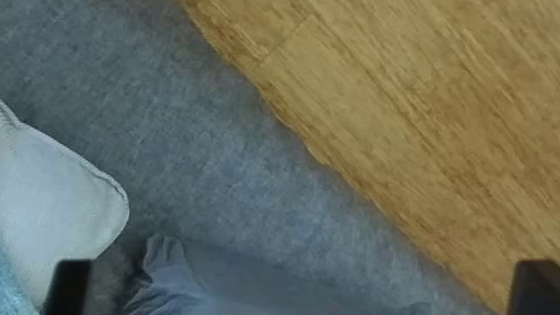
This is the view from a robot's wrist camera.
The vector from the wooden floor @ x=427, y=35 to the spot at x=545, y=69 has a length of 0.3 meters.
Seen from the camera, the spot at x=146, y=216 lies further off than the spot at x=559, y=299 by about 0.8 meters.
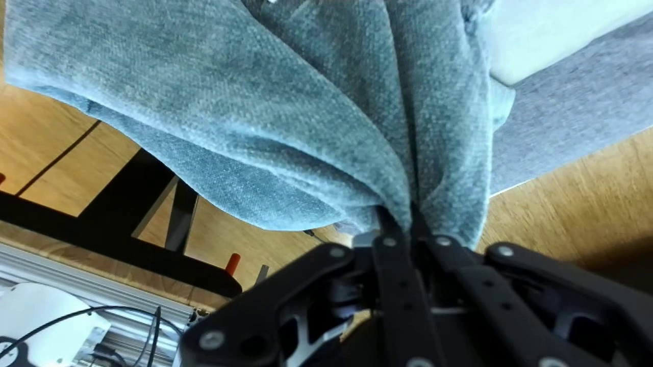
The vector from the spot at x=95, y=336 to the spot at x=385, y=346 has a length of 0.8 meters.
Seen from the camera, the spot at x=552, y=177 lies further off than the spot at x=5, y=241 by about 0.6 meters.
